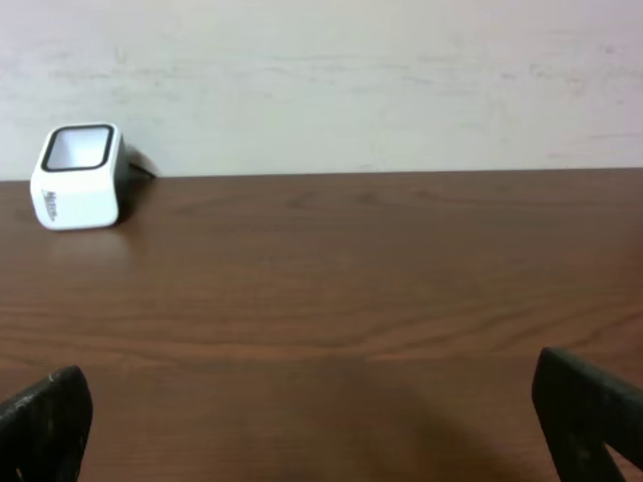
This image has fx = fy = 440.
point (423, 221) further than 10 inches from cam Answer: yes
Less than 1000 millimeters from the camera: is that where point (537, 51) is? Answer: yes
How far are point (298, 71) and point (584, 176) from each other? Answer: 41.4 centimeters
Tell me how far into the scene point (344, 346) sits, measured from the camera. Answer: 33.0 centimeters
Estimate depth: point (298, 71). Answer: 54.0 centimeters
